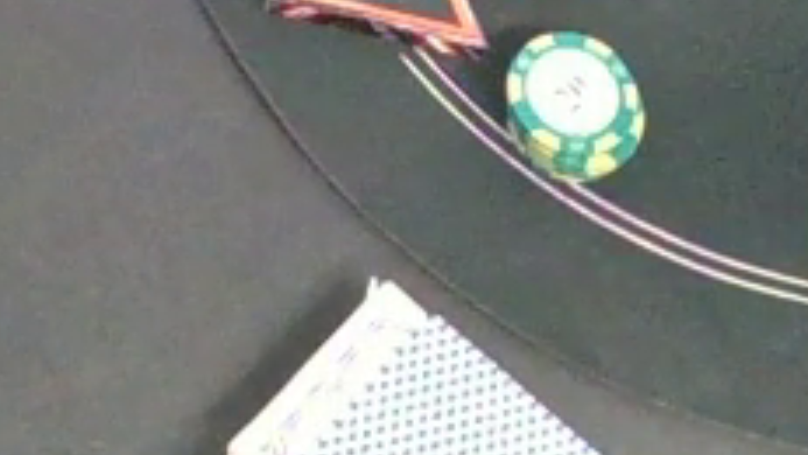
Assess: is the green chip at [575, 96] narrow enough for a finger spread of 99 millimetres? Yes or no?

yes

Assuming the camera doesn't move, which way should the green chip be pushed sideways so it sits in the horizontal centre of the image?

left

